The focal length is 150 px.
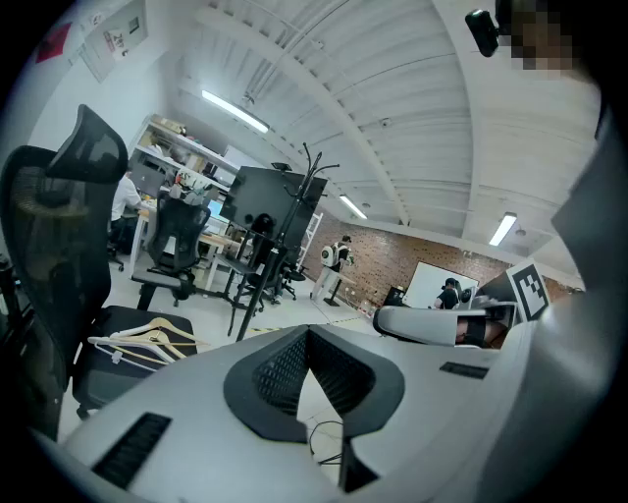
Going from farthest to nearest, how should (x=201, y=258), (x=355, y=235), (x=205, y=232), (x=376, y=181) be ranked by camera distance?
1. (x=355, y=235)
2. (x=376, y=181)
3. (x=201, y=258)
4. (x=205, y=232)

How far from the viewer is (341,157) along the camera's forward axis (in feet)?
8.62

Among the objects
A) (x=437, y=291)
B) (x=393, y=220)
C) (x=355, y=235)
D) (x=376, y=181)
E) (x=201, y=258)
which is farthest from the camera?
(x=355, y=235)

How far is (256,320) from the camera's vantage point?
1.66m

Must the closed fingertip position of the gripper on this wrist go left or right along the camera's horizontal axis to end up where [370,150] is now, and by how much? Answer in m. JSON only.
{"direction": "right", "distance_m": 0.958}

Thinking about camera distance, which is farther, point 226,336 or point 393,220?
point 393,220

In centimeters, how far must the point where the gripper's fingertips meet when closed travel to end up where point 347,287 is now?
467.7

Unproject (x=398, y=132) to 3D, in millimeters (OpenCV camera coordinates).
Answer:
(1180, -1518, 1499)

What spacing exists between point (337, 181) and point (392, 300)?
10.729ft

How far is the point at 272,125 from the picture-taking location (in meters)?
2.34

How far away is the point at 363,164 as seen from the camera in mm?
2544

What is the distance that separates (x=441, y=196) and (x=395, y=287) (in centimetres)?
242.8

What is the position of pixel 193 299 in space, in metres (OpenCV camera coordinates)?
(-1.326, 0.602, 1.395)

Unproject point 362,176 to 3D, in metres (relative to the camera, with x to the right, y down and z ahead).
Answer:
(1.148, -1.529, 2.949)

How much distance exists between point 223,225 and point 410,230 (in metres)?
4.49

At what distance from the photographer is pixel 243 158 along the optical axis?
11.636 feet

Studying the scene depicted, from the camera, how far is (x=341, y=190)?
13.214 feet

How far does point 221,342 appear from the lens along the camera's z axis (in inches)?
41.99

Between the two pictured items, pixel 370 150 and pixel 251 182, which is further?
pixel 370 150

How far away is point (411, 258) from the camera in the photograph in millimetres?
3504

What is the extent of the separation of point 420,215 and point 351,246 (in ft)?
7.55

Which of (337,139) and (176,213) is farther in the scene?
(337,139)

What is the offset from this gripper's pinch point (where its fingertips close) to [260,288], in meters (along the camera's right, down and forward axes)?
(-0.337, 0.226, 0.838)

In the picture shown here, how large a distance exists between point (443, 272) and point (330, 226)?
13.768 feet

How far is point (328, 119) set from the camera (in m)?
1.81

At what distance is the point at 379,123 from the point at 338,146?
3.130 feet

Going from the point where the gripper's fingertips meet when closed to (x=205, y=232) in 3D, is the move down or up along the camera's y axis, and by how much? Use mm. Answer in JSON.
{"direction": "up", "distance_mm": 215}
